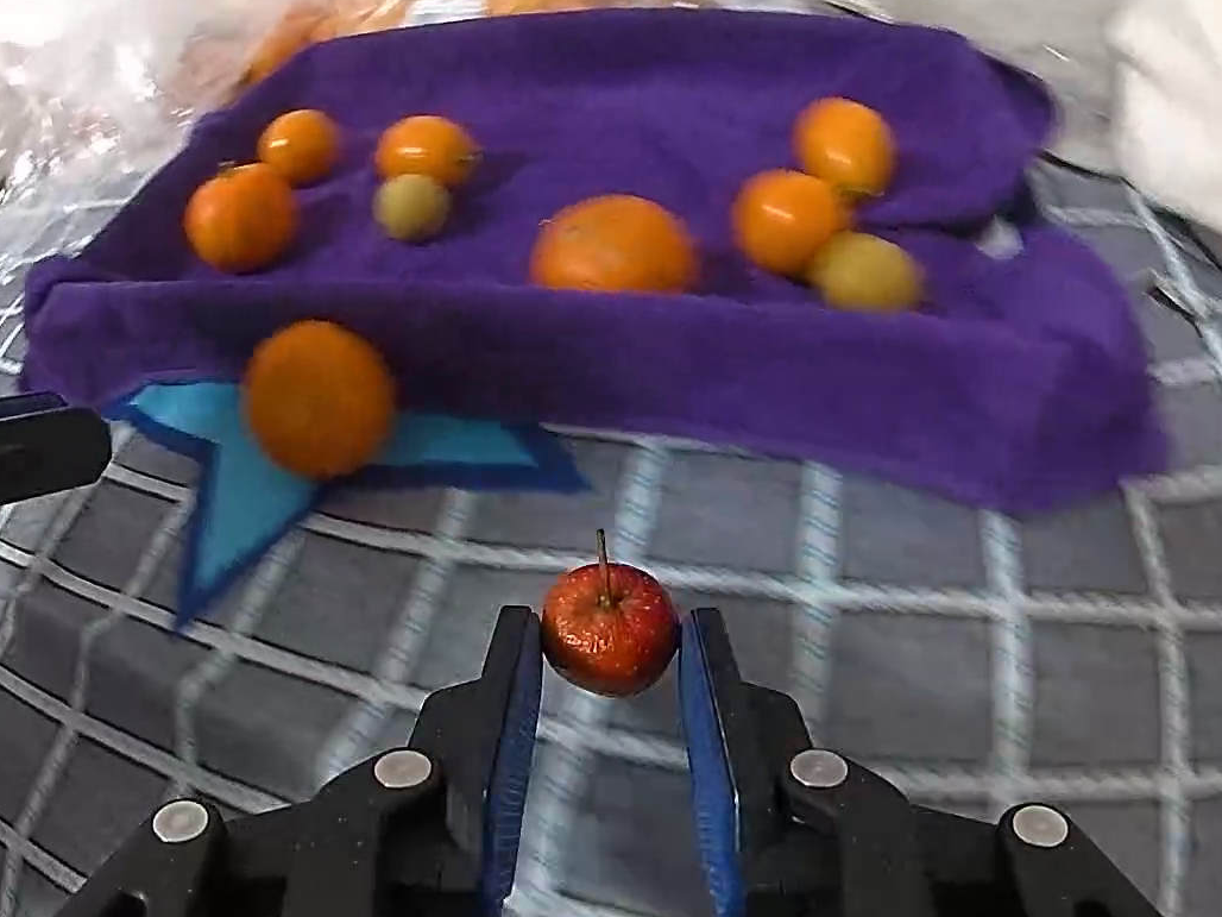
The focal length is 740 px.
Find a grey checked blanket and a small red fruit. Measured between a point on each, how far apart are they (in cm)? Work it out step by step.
Grey checked blanket: at (1200, 661), depth ~ 11.9 cm
Small red fruit: at (611, 629), depth ~ 11.5 cm
Offset in the image plane ~ 13.3 cm
Depth offset = 11.9 - 11.5 = 0.4 cm
Total distance = sqrt(offset in the image plane**2 + depth offset**2) = sqrt(13.3**2 + 0.4**2) = 13.3 cm
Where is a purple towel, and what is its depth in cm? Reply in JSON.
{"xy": [1008, 393], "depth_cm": 14.2}
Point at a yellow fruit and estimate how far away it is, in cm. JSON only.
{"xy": [856, 269], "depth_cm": 17.6}
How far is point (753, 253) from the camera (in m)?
0.20
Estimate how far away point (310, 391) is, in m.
0.17
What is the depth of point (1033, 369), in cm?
13.8
